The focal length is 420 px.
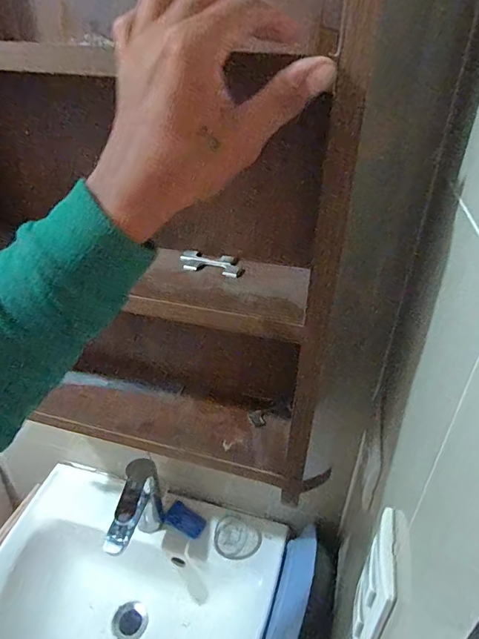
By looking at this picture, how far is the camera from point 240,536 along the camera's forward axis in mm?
721

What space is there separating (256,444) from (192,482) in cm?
31.2

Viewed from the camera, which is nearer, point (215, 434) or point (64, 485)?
point (215, 434)

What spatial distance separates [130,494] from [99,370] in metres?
0.191

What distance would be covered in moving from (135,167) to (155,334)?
0.412 meters

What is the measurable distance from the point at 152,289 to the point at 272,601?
525 mm

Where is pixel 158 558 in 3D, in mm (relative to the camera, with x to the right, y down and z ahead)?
(-148, 436, 771)

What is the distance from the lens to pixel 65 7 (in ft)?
1.413

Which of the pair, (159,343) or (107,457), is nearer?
(159,343)

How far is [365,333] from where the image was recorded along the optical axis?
1.717ft

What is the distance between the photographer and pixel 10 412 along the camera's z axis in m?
0.288

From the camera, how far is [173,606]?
0.722 meters

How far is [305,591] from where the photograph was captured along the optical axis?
58.3 cm

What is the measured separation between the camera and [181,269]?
47.7 cm

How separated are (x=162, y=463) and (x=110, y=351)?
274 millimetres

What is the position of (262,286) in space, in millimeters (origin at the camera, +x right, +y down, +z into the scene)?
(24, -35, 452)

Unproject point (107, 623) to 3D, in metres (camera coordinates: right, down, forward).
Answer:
(-0.219, 0.504, 0.701)

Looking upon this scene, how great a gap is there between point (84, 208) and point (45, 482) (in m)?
0.721

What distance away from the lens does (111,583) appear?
0.740m

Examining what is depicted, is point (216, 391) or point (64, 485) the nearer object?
point (216, 391)

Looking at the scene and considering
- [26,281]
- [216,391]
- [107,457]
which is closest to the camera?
[26,281]

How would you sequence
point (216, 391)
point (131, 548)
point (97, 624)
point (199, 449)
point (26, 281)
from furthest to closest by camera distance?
1. point (131, 548)
2. point (97, 624)
3. point (216, 391)
4. point (199, 449)
5. point (26, 281)

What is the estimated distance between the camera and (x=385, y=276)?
0.496 metres
